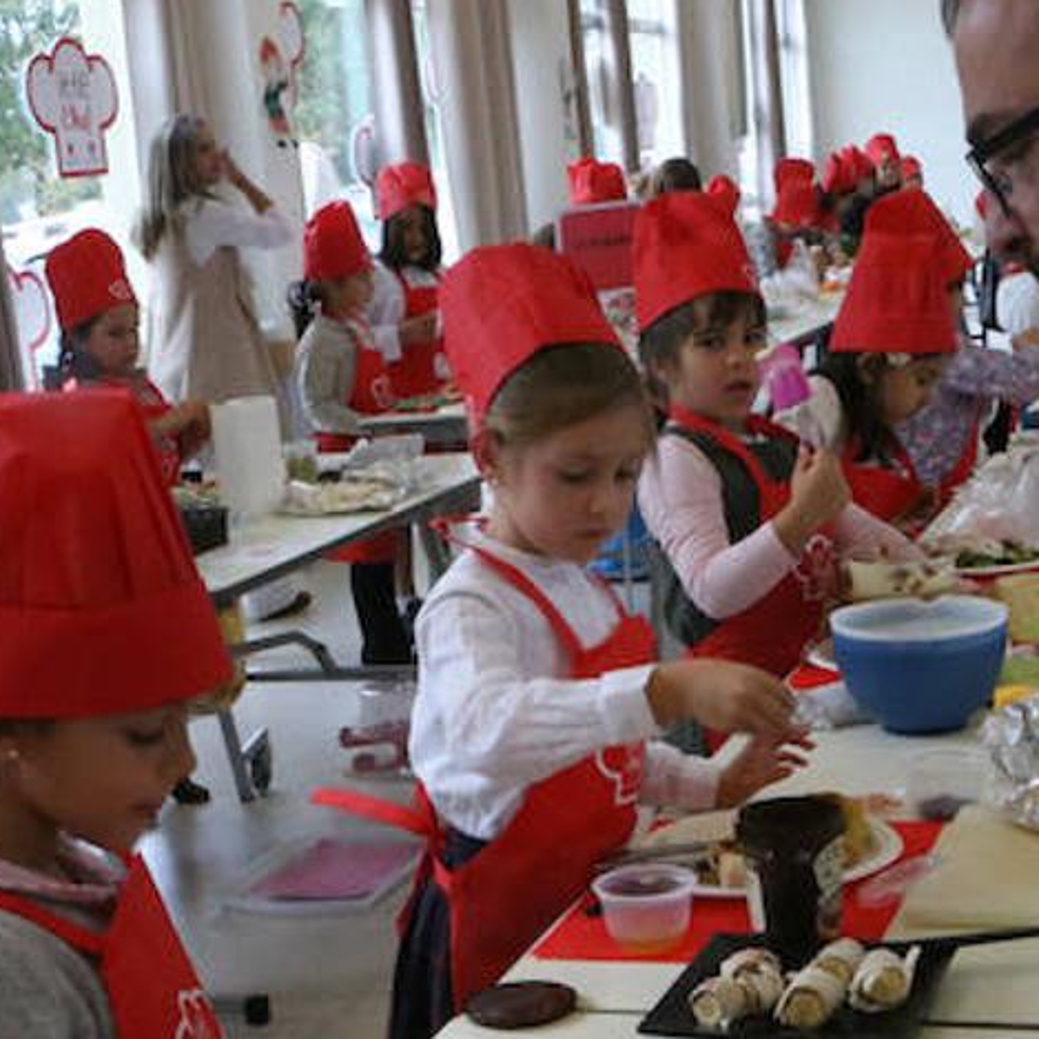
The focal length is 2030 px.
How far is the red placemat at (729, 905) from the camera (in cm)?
177.6
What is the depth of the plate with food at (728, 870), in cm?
187.3
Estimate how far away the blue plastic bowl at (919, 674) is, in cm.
226.8
